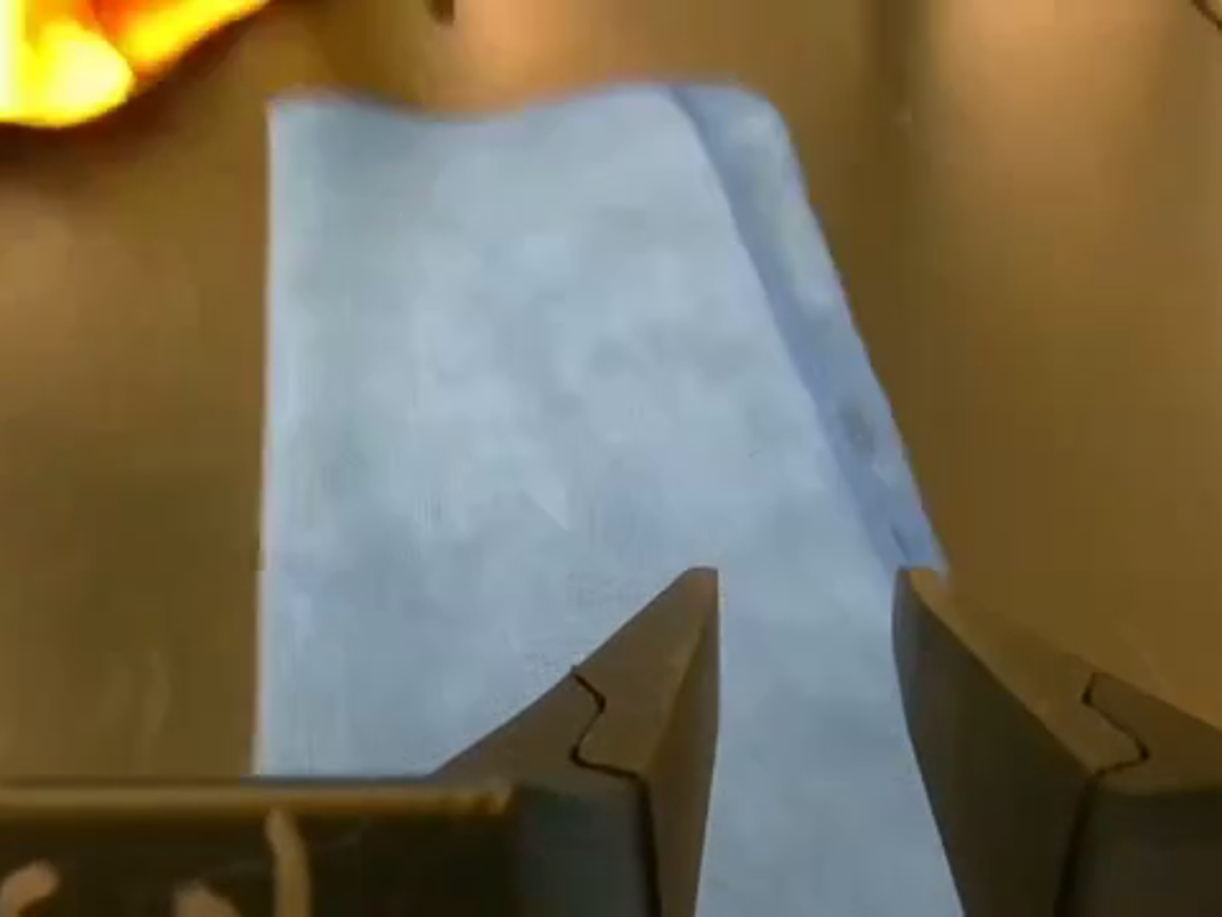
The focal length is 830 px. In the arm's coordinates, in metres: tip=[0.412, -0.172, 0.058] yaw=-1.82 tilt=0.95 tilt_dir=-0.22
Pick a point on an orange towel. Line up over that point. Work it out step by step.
Orange towel: pixel (24, 62)
Where the gripper would land: (801, 736)
Offset right in the image ≈ -0.236 m
Offset up in the image ≈ 0.207 m
Image right, in the arm's axes = (cos(yaw), sin(yaw)) = (cos(-1.82), sin(-1.82)) = (-0.247, -0.969)
Image up, in the arm's axes = (-sin(yaw), cos(yaw)) = (0.969, -0.247)
Move = offset right × image right + offset up × image up = -0.236 × (-0.247, -0.969) + 0.207 × (0.969, -0.247) = (0.259, 0.178) m
New position = tip + move = (0.412, -0.172) + (0.259, 0.178) = (0.671, 0.006) m
Distance to move = √(0.259² + 0.178²) = 0.314 m
Already lined up (within 0.02 m)? 0.314 ≥ 0.02, so no
